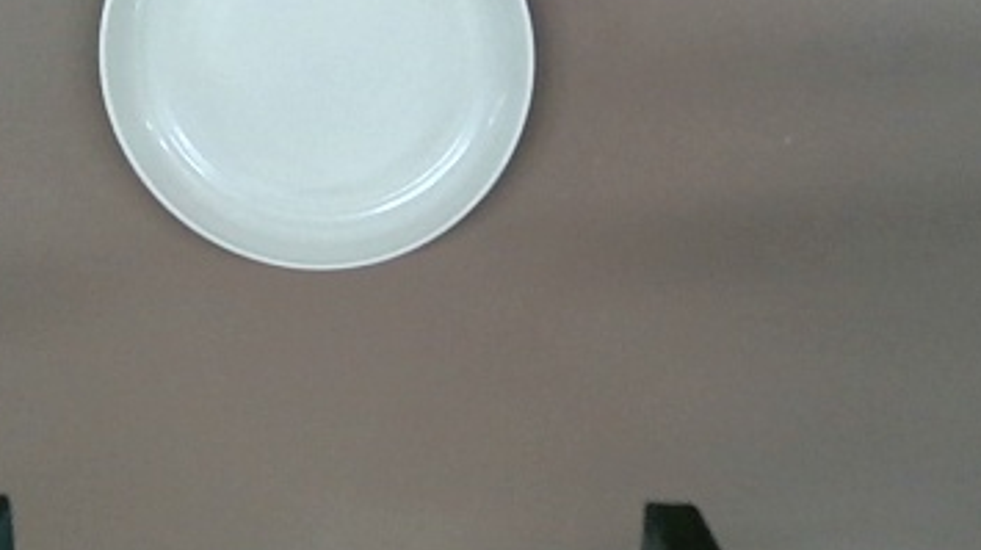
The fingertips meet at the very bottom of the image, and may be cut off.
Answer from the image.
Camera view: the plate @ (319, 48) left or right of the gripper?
Left
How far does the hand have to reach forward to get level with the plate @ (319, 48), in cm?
35.1 centimeters
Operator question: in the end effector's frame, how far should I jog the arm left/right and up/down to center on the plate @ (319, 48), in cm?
2.8 centimeters left / 6.1 centimeters up
